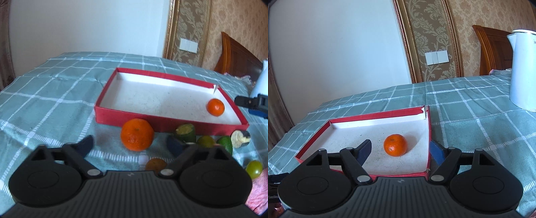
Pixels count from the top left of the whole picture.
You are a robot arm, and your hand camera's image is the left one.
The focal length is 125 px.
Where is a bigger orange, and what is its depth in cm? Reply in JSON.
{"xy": [137, 134], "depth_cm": 14.8}
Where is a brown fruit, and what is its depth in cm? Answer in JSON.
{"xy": [155, 164], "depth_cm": 12.7}
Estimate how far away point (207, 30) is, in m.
0.751
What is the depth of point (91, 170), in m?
0.063
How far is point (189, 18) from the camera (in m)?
0.681
